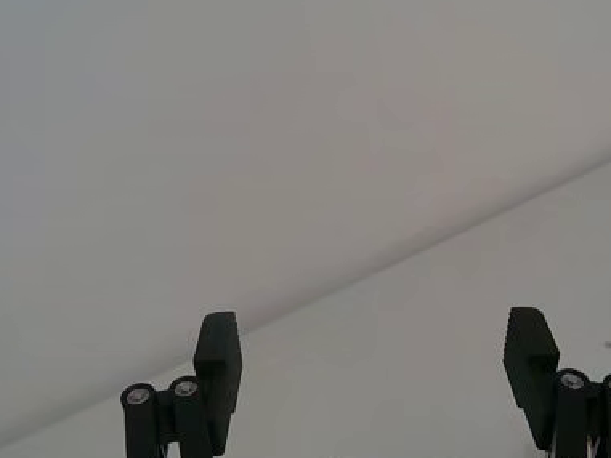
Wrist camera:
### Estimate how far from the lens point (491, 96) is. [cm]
47.4 cm

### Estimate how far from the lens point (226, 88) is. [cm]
37.1 cm

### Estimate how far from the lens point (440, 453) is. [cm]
28.6 cm

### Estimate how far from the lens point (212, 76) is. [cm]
36.5 cm

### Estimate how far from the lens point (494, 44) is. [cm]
45.9 cm

